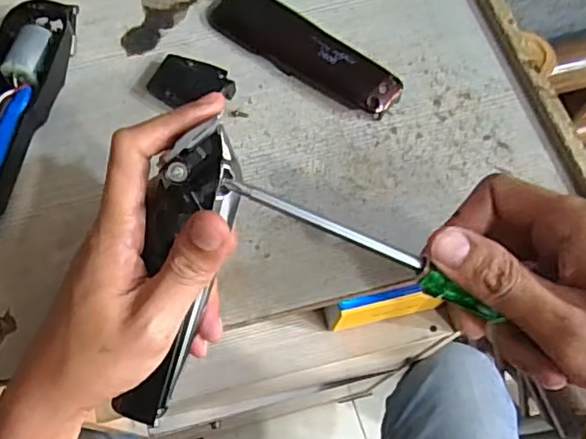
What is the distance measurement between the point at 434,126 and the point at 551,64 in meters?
0.40

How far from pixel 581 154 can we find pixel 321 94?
0.530ft

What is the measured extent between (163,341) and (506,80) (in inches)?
11.24

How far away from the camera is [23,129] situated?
13.76 inches

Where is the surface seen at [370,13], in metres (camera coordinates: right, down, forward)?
(0.053, -0.146, 0.421)

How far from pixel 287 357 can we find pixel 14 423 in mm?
355

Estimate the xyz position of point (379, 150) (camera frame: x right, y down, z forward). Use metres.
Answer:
(0.053, -0.044, 0.381)

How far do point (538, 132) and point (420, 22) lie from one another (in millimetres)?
110

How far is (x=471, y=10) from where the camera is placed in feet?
1.39

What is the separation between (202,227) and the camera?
0.25 m

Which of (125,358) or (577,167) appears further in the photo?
(577,167)

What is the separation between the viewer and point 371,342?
0.62 meters

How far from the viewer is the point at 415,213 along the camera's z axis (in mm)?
364

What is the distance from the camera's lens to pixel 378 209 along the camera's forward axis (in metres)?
0.37

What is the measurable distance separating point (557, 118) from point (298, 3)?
0.19 m

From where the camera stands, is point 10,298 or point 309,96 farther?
point 309,96

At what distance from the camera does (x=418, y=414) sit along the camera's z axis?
714mm

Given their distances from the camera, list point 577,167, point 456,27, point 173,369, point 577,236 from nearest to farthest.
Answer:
point 577,236, point 173,369, point 577,167, point 456,27

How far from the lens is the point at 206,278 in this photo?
26.2 centimetres

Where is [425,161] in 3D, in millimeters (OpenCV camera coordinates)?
(81, -37, 379)

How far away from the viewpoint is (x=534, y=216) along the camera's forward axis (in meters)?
0.26

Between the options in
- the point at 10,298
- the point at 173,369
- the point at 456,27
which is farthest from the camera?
the point at 456,27

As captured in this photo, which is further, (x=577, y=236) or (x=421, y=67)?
(x=421, y=67)
